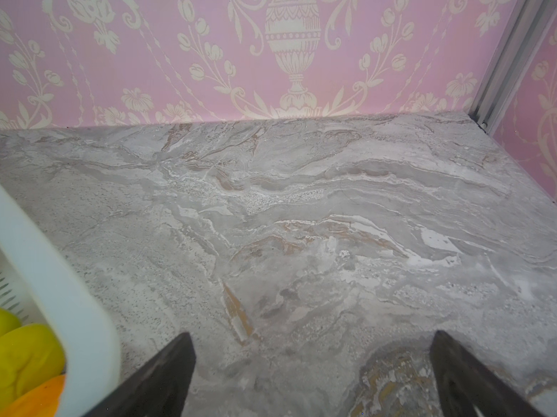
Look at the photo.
the yellow fruit at <28, 368> less than 9 cm from the end effector fingertips
Reply YES or NO.
NO
